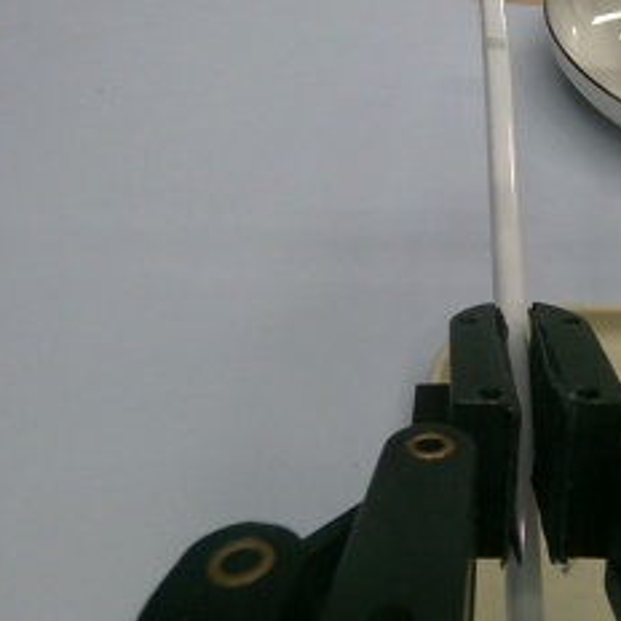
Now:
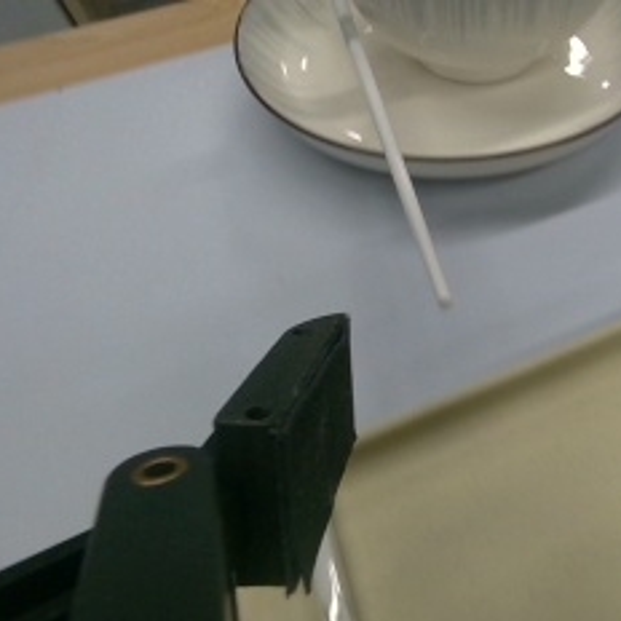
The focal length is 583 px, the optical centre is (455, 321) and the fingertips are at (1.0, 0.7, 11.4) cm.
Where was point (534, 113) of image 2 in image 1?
out of view
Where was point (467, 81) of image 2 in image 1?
out of view
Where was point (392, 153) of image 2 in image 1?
out of view
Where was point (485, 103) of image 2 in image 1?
out of view
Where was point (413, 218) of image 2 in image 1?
out of view
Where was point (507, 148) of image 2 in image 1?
out of view
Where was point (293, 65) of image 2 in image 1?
[576, 34]
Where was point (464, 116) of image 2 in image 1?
out of view
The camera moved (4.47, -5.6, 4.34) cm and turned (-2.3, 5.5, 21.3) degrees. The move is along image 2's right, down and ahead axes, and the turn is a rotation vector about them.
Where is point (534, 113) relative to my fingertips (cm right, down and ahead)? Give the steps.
Match in image 1: out of view, so can't triangulate
Estimated depth ≈ 24.0 cm
Right of the camera = (x - centre x) * depth / focal length = (534 - 455) * 24.0 / 583 = 3.3 cm
Down from the camera = (y - centre y) * depth / focal length = (113 - 321) * 24.0 / 583 = -8.6 cm
Offset = (right, down, depth) - fingertips = (3.3, -8.6, 24.0) - (1.0, 0.7, 11.4) = (2.3, -9.3, 12.6) cm
If I closed now, would that point be between the fingertips? no
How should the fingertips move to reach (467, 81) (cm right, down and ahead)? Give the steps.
Match in image 1: out of view, so can't triangulate
Estimated depth ≈ 24.7 cm
Right of the camera = (x - centre x) * depth / focal length = (467 - 455) * 24.7 / 583 = 0.5 cm
Down from the camera = (y - centre y) * depth / focal length = (81 - 321) * 24.7 / 583 = -10.2 cm
Offset = (right, down, depth) - fingertips = (0.5, -10.2, 24.7) - (1.0, 0.7, 11.4) = (-0.5, -10.9, 13.3) cm
If I closed now, would that point be between the fingertips? no
